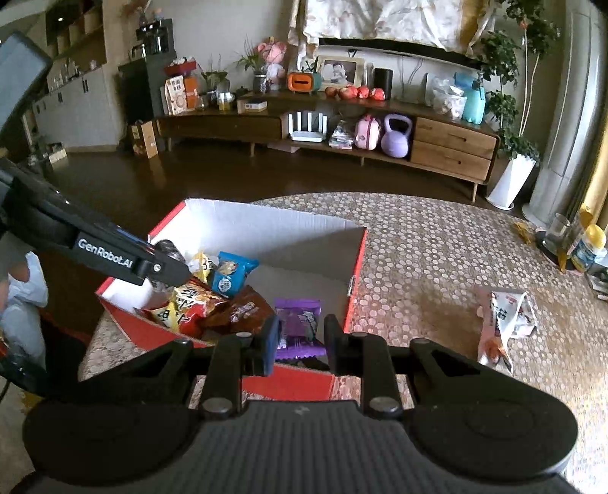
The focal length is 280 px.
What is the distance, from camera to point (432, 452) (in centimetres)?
3.8

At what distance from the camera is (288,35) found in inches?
57.07

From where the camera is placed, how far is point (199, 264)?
40.1 cm

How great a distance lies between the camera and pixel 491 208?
58.60 inches

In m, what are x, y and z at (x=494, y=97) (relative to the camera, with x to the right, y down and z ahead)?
(1.172, -0.945, 1.225)

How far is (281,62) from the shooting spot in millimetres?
1666

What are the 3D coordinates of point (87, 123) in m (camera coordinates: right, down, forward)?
(-2.435, -1.489, 2.313)

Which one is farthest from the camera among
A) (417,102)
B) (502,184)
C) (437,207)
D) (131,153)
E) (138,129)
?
(131,153)

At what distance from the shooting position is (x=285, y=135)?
1.81 metres

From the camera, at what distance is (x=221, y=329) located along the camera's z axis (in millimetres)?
321

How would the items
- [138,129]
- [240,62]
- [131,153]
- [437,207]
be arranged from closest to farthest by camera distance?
[437,207] → [240,62] → [138,129] → [131,153]

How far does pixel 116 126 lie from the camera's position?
2.23 m

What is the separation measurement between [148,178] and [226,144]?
713 mm

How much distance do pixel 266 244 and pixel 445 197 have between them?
4.924 feet

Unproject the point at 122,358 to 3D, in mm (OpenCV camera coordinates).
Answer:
(-244, 143, 314)

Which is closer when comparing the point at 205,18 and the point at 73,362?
the point at 73,362

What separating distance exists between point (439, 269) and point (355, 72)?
1.70m

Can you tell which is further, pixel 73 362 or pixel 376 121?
pixel 376 121

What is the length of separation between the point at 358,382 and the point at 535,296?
1.228ft

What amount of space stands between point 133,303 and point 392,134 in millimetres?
1612

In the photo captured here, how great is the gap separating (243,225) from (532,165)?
1817 mm

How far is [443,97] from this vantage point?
1.28 meters

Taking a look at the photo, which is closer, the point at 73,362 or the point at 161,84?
the point at 73,362
